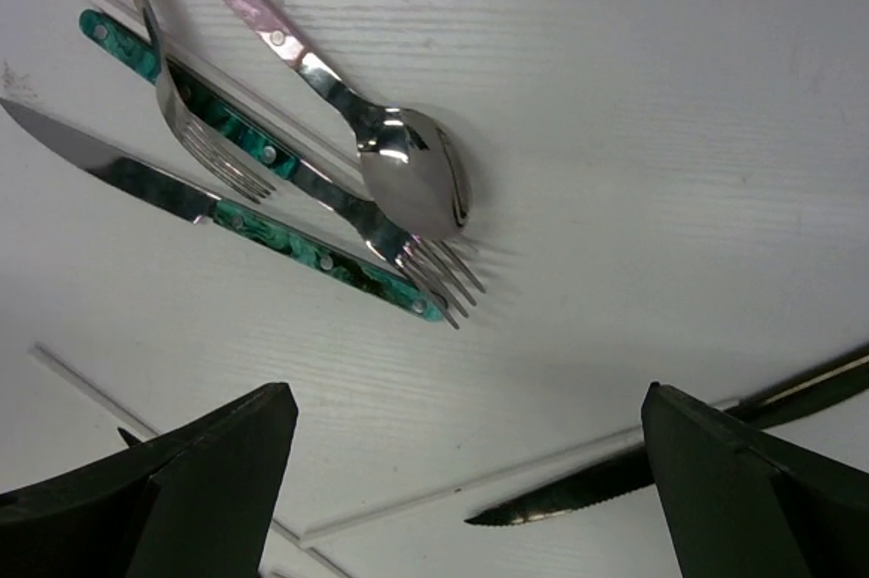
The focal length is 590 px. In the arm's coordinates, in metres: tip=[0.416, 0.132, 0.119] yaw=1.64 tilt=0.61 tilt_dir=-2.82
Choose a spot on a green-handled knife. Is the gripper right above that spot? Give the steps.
Green-handled knife: pixel (97, 157)
Spot straight below the gripper: (514, 293)
Gap right in the image ≈ -0.196 m
Gap up in the image ≈ 0.062 m
Image right, in the arm's axes = (cos(yaw), sin(yaw)) = (cos(1.64), sin(1.64)) = (-0.069, 0.998)
Image up, in the arm's axes = (-sin(yaw), cos(yaw)) = (-0.998, -0.069)
Move = gap right × image right + gap up × image up = -0.196 × (-0.069, 0.998) + 0.062 × (-0.998, -0.069) = (-0.048, -0.200) m
New position = tip + move = (0.416, 0.132) + (-0.048, -0.200) = (0.368, -0.068) m
Distance to move = √((-0.048)² + (-0.200)²) = 0.206 m
Lined up (within 0.02 m)? 0.206 ≥ 0.02, so no
